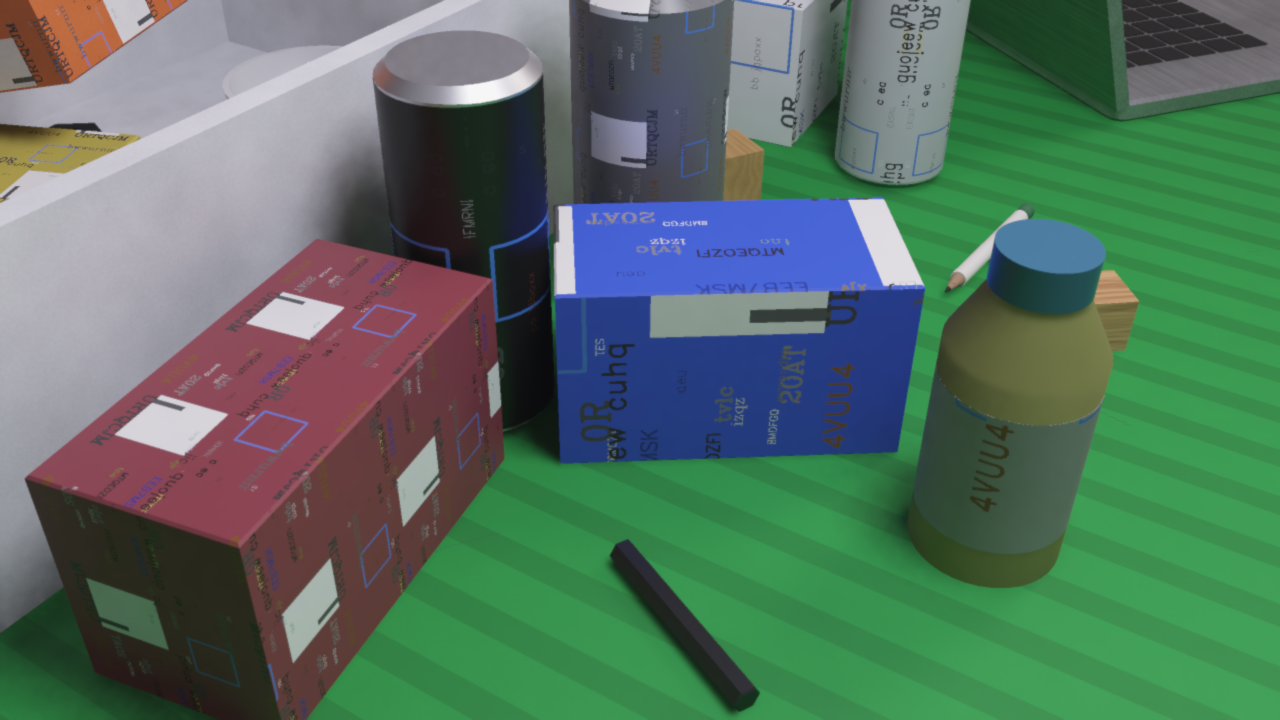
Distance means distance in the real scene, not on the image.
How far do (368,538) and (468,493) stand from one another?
6.3 centimetres

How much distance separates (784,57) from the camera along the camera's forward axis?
61.8 centimetres

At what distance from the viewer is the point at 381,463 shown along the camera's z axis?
0.36 meters

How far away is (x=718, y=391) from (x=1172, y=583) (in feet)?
0.51

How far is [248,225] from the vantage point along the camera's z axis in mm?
408

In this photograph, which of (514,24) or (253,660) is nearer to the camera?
(253,660)

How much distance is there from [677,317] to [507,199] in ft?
0.22

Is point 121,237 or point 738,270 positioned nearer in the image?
point 121,237

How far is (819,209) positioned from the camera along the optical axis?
0.45m

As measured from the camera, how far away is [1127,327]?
49.3cm

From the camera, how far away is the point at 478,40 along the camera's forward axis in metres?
0.40

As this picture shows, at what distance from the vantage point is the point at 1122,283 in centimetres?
49.7

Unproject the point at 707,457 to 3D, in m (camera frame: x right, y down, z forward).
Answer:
(0.024, 0.034, 0.441)

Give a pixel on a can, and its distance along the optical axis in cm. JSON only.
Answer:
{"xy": [475, 187], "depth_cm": 39.0}

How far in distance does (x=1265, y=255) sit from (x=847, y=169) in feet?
0.63

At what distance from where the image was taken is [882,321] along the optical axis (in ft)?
1.35

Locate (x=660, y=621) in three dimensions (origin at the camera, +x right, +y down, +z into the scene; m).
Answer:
(0.006, 0.079, 0.381)

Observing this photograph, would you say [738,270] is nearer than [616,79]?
Yes
